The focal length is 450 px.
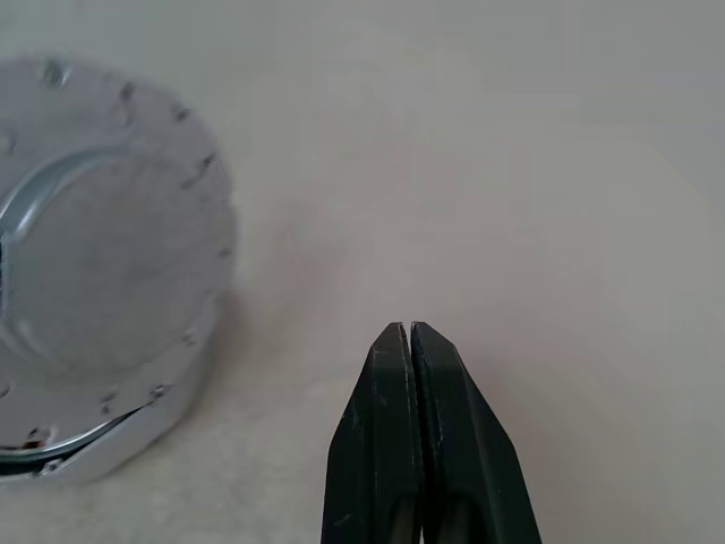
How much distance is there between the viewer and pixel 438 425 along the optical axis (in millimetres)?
66

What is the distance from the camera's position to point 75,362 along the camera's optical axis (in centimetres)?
11.5

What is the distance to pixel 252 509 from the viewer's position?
0.493 ft

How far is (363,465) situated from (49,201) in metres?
0.09

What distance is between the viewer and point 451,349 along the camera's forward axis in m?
0.08

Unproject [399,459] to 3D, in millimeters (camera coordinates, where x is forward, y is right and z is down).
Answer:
(62, 6, 26)

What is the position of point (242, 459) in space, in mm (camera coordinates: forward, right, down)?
(158, -41, 67)

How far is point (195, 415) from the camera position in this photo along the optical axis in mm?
164

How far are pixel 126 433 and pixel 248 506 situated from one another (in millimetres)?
48

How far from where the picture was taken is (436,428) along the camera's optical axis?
0.218 ft

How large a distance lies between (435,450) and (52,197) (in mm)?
96

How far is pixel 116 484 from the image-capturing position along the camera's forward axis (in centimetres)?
15.0

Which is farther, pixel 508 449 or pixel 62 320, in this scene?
pixel 62 320

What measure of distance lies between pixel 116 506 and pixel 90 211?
10.3 centimetres

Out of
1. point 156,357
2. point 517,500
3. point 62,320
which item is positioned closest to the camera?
point 517,500

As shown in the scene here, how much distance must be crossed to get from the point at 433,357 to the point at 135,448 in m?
0.12

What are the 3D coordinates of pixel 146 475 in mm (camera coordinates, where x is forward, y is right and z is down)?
(152, -73, 71)

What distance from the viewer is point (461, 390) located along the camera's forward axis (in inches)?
2.85

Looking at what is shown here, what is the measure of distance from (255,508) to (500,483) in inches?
4.60

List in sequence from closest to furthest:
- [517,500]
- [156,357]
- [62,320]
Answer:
1. [517,500]
2. [62,320]
3. [156,357]

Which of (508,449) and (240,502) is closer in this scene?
(508,449)

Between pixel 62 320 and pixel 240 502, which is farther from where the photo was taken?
pixel 240 502

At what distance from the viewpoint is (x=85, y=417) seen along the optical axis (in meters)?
0.13
